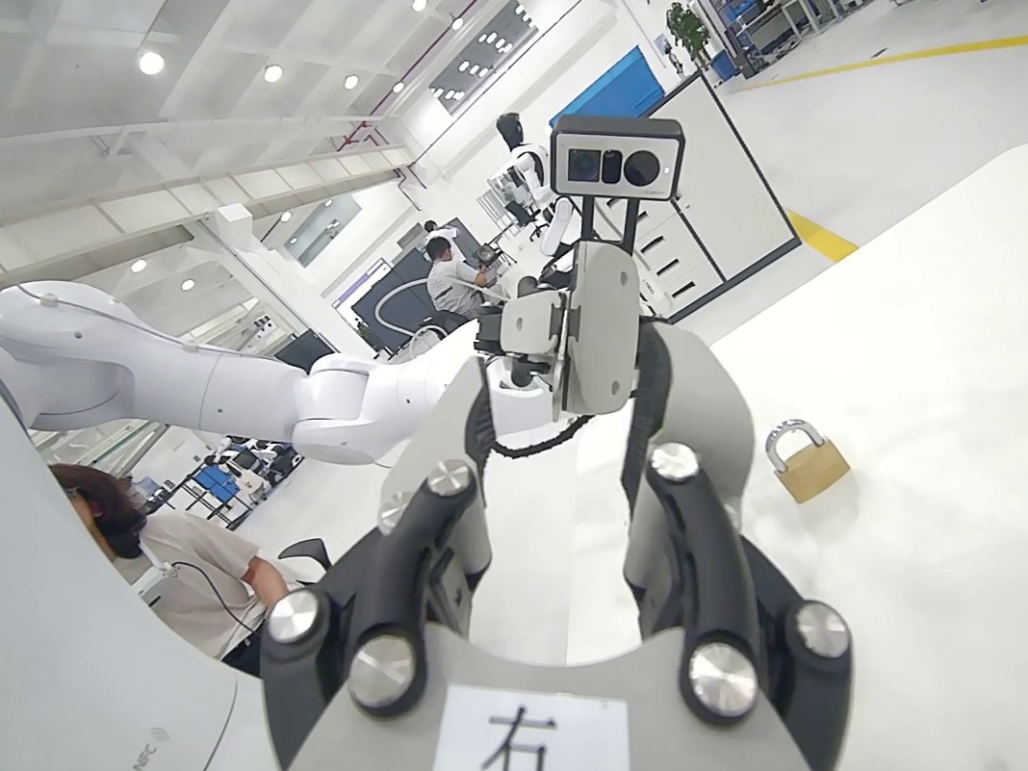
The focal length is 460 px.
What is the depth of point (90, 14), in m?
2.535
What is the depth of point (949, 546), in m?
0.237
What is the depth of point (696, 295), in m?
2.227
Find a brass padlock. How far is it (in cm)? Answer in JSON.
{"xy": [818, 467], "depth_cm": 31.2}
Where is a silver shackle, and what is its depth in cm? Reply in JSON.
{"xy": [783, 427], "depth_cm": 33.5}
